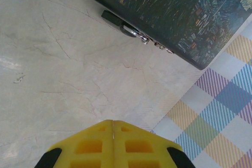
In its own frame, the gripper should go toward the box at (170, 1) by 3.0 cm to the right and 6.4 cm up.
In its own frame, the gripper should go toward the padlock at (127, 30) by 1.3 cm to the right and 3.4 cm up.
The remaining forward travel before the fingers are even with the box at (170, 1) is 2.6 cm.
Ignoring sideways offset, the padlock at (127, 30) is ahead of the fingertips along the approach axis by 8.1 cm.
